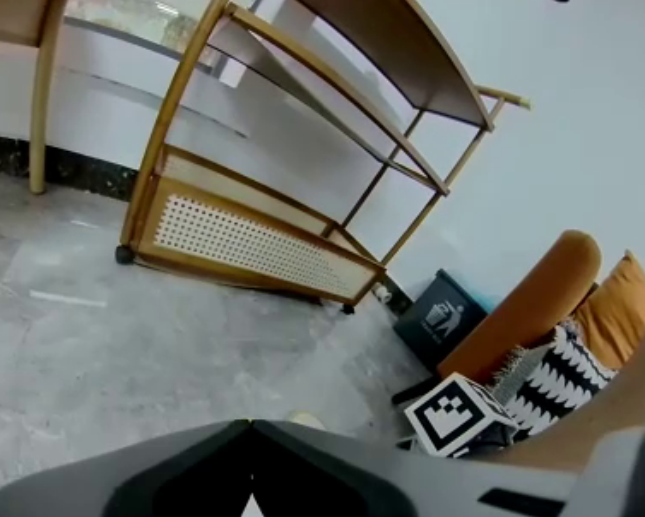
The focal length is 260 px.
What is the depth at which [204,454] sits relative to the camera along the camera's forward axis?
0.060m

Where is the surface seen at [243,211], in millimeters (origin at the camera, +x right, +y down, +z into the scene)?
(-140, -89, 457)

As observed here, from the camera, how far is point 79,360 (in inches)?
8.28

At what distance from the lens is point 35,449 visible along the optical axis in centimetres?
10.4

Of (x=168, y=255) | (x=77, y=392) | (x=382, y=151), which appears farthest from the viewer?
(x=382, y=151)

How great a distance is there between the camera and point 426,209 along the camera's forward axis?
741 mm

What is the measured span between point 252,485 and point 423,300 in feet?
3.217

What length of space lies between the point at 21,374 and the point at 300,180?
2.717 ft

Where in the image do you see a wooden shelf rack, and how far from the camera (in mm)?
(296, 146), 764 mm

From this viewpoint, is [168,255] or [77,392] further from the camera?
[168,255]

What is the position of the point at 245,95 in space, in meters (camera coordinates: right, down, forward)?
(-0.172, -0.422, 0.595)

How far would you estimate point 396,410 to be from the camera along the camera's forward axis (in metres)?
0.577

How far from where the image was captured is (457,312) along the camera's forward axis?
2.951 ft

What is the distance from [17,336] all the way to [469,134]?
1495 mm

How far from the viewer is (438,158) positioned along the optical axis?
1.076m

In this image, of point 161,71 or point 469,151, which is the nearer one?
point 161,71

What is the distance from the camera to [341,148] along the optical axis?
33.38 inches

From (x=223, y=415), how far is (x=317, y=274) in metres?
0.411
